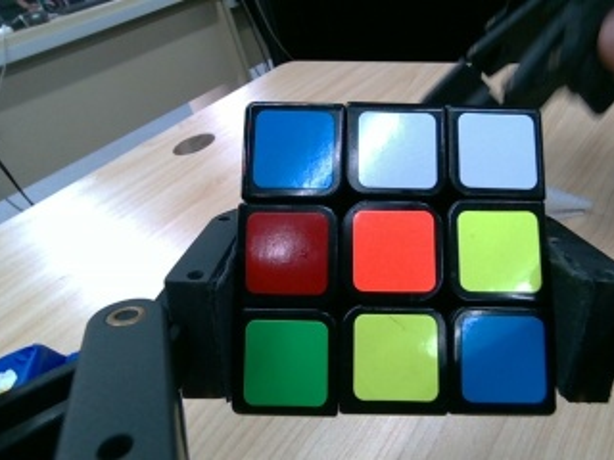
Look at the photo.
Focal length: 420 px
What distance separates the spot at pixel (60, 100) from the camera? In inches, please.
55.6 inches

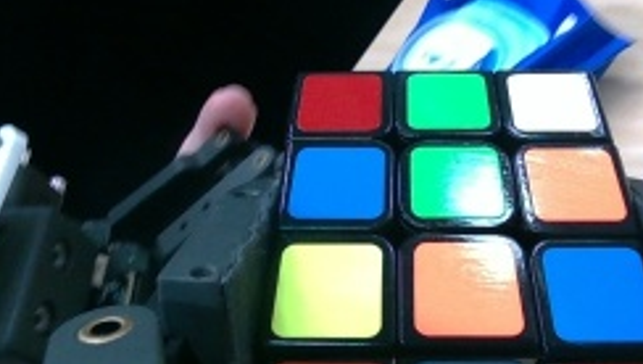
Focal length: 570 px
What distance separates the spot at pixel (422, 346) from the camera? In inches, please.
3.0 inches

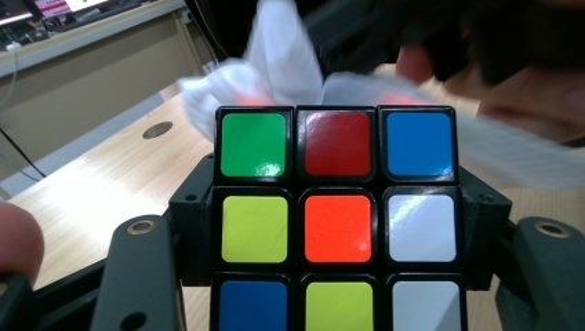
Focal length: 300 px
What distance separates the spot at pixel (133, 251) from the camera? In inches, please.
2.5 inches

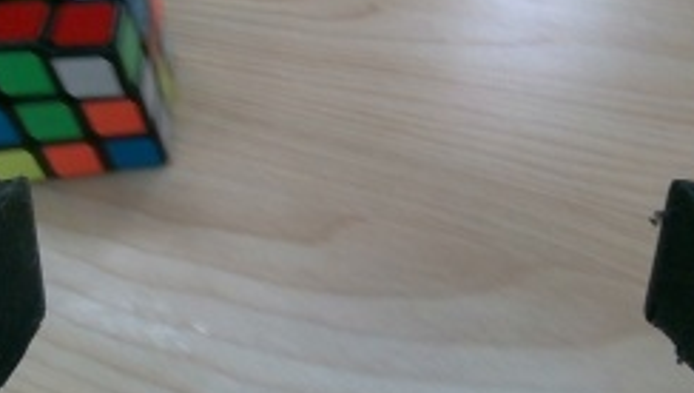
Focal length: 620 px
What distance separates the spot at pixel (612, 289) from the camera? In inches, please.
7.2 inches

